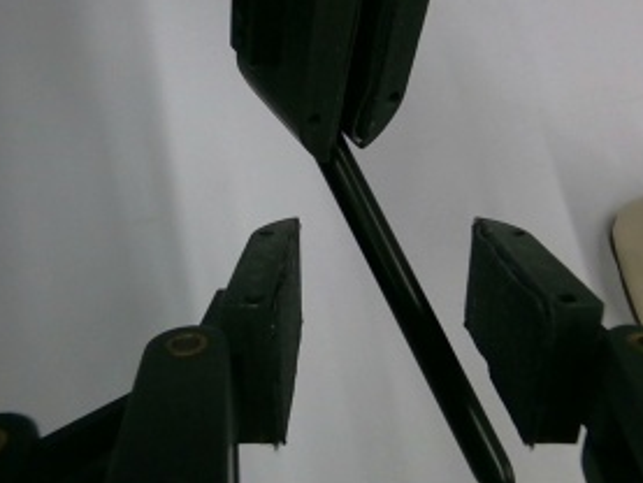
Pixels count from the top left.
> Straight-line distance, the spot at pixel (391, 3) to the spot at pixel (518, 119), in millimetres?
In the real scene, the spot at pixel (391, 3) and the spot at pixel (518, 119) are separated by 208 mm, point to point.
> Straight-line distance, the spot at pixel (323, 321) to the spot at pixel (588, 456), in millimetres?
In the real scene, the spot at pixel (323, 321) and the spot at pixel (588, 456) are separated by 128 mm, point to point.
> Straight-line distance, the spot at pixel (326, 272) to the spot at pixel (293, 175), in millimetres?
In the real scene, the spot at pixel (326, 272) and the spot at pixel (293, 175) are separated by 42 mm, point to point.
> Depth to the spot at pixel (293, 175), please. (in millimetres)
The spot at pixel (293, 175) is at a depth of 206 mm.
> What's the range from the camera to the spot at pixel (323, 321), in millimetres?
The spot at pixel (323, 321) is at a depth of 194 mm.
> Check whether the spot at pixel (326, 272) lies at a greater depth than the spot at pixel (391, 3).
Yes.
> I want to know how far the spot at pixel (542, 440) is from the camera. (in millimetres)
The distance between the lens and the spot at pixel (542, 440) is 75 mm.
> Give me the range from the camera to the spot at pixel (588, 456). (in millimetres)
The depth of the spot at pixel (588, 456) is 72 mm.
